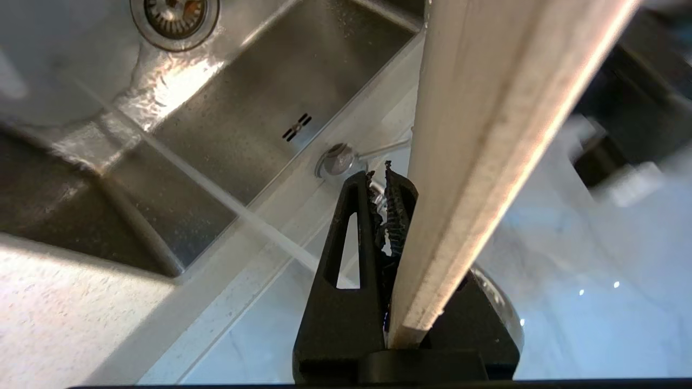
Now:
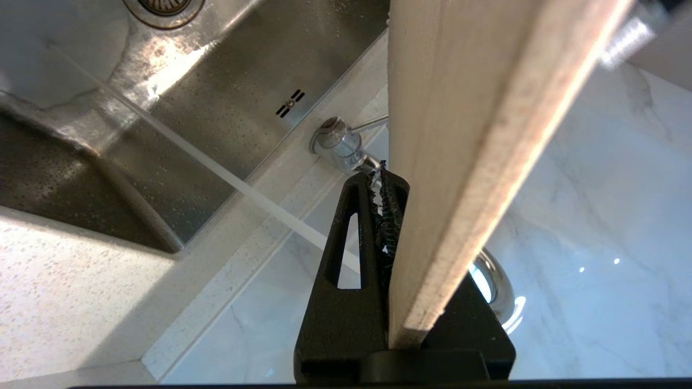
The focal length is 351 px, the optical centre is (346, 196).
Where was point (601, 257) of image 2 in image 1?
[608, 289]
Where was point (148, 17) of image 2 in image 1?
[159, 39]
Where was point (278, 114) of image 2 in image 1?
[284, 138]
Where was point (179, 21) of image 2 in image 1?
[189, 44]
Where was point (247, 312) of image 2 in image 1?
[246, 338]
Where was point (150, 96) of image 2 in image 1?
[156, 116]
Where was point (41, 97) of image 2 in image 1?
[48, 117]
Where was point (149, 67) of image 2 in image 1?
[156, 88]
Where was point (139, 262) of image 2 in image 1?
[139, 288]
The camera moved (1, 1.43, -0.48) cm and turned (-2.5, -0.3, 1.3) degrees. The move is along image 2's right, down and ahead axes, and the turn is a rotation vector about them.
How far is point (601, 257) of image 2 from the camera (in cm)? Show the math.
Match in image 1: (608, 289)
Lens distortion: small
With the camera's turn undone = (608, 289) rotated by (2.5, 0.3, -1.3) degrees = (610, 267)
Shift in y = 267 - 257 = 10 px
Pixels from centre = 267 - 196 = 71 px
Depth = (focal length * move down - pixels from centre * move ahead) / shift = (351 * 1.43 - 71 * (-0.48)) / 10 = (501.93 - (-34.08)) / 10 = 536.01 / 10 = 53.6 cm
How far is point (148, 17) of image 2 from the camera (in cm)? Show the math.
Match in image 1: (159, 39)
Lens distortion: small
With the camera's turn undone = (159, 39) rotated by (2.5, 0.3, -1.3) degrees = (154, 25)
Shift in y = 25 - 17 = 8 px, too small to triangulate
Depth ≈ 43.8 cm
